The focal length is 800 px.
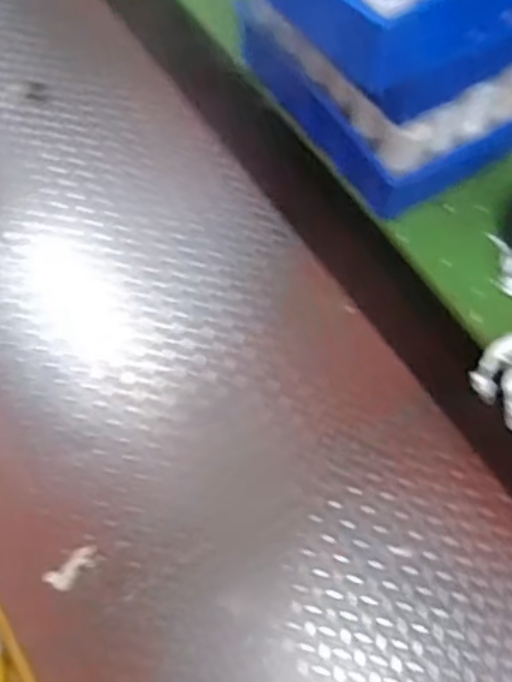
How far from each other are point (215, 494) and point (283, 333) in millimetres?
315

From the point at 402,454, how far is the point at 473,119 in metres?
0.613

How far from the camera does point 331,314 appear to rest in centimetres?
148.5

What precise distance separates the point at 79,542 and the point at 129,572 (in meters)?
0.094

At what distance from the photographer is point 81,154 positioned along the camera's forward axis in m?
1.681

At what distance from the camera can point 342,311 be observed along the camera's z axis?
147.3 centimetres

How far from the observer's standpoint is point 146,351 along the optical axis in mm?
1504

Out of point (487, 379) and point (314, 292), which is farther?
point (314, 292)

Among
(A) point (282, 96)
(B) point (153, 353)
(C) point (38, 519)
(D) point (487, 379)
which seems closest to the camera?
(D) point (487, 379)

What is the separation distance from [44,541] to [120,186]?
0.721 metres

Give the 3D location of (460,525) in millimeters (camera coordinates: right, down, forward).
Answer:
(345, 311, 1335)

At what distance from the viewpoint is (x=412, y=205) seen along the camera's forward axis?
108.2cm

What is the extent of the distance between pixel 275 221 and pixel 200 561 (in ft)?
2.169

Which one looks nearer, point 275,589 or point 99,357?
point 275,589

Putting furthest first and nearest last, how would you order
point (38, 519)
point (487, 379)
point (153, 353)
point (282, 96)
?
point (153, 353), point (38, 519), point (282, 96), point (487, 379)

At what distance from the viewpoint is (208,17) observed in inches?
67.04

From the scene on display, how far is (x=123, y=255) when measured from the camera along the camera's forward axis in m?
1.596

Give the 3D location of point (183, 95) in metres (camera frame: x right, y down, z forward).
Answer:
(-0.155, -0.528, 1.726)

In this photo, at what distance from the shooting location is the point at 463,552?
1311 mm

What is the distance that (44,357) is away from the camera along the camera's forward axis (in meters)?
1.476

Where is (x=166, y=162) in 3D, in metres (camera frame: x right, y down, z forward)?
(-0.184, -0.372, 1.675)

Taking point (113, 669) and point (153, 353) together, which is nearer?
point (113, 669)

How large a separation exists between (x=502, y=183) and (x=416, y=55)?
0.339 meters
